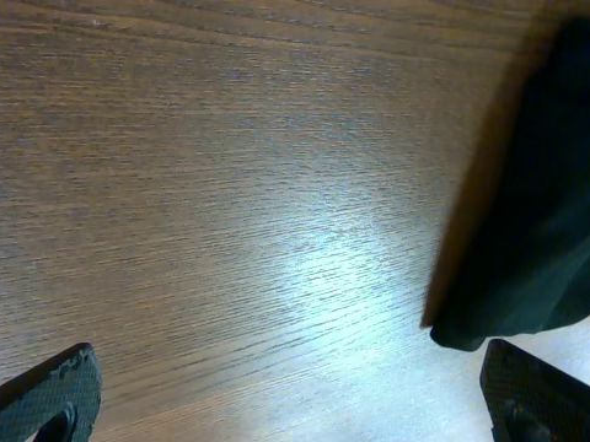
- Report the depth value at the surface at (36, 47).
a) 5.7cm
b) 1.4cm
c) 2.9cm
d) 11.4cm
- d)
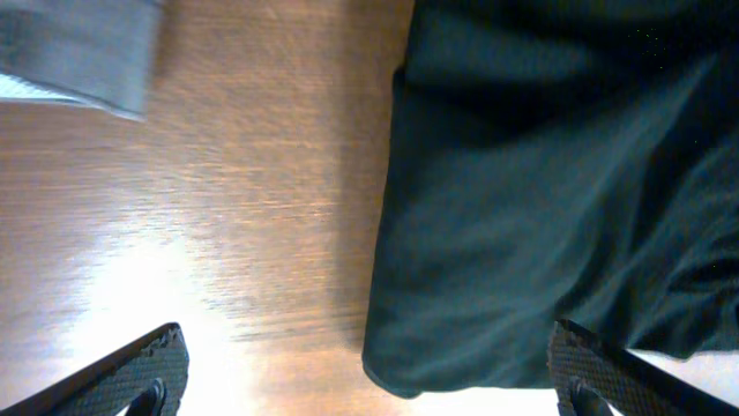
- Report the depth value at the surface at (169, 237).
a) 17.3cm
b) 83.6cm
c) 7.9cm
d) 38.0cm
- a)
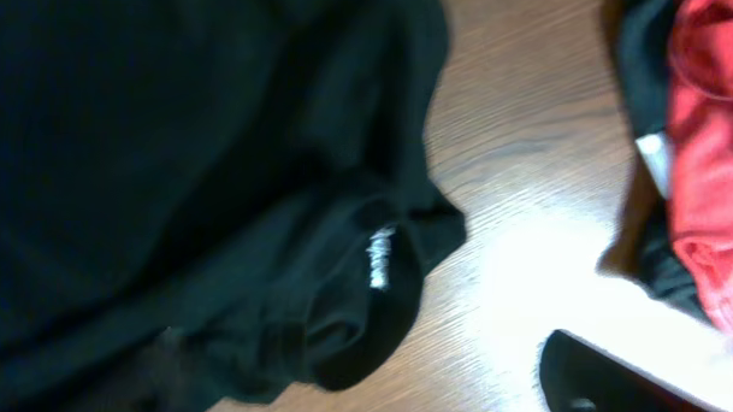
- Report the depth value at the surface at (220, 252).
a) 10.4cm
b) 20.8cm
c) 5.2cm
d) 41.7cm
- b)
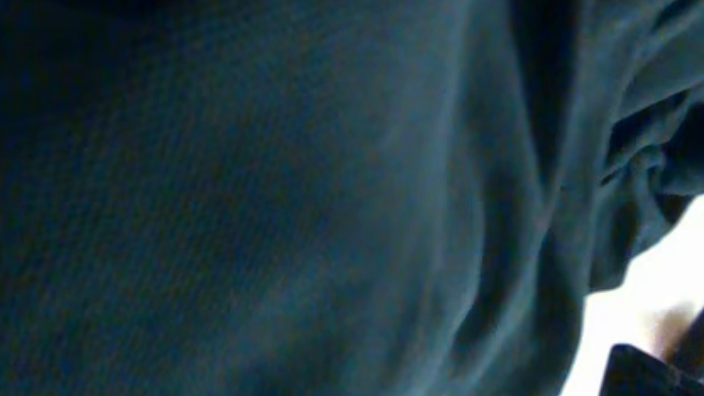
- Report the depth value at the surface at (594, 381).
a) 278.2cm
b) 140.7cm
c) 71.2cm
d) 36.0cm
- d)
